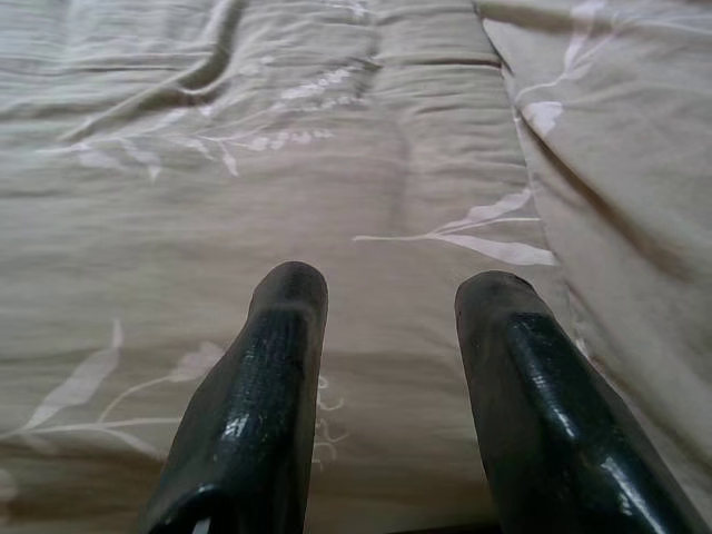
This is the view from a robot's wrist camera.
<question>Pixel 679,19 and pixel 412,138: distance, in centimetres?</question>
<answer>18.5 cm</answer>
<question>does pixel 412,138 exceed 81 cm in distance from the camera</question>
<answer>no</answer>
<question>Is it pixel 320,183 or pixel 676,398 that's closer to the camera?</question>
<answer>pixel 676,398</answer>
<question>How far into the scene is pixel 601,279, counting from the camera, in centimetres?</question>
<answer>25.7 cm</answer>
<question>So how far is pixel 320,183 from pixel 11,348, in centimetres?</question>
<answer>22.3 cm</answer>
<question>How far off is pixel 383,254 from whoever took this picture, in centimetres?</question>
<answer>30.7 cm</answer>
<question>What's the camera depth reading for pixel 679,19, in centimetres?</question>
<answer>25.7 cm</answer>
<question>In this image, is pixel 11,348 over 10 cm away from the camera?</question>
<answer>yes</answer>
